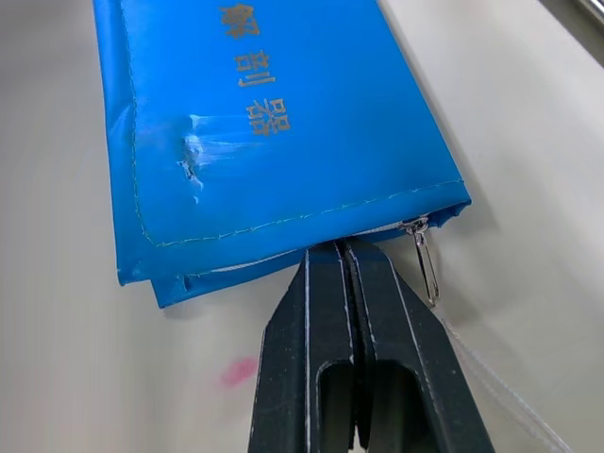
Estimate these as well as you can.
How far does point 444,310 lie from the point of view of this shot? Measure in inches. Answer in a sentence. -> It's about 3.7 inches away.
Less than 8.1 inches from the camera: is that where point 260,193 is? True or false? -> True.
Which is the more faraway one, point 482,63 or point 592,381? Answer in a sentence. -> Point 482,63 is deeper.
What depth does the camera see point 248,84 at? Measure in inches. Answer in a sentence. -> That's 4.3 inches.
Estimate how far from the lens point 355,229 is. Measure in inches. Answer in a sentence. -> The depth is 3.5 inches.
Distance of point 592,381 relative to point 482,63? Measure in inches. Tell me briefly. -> Roughly 3.9 inches in a straight line.
Please tell me the depth of point 550,105 as seen from the camera. Measure in inches. Answer in a sentence. -> I'd say 4.6 inches.
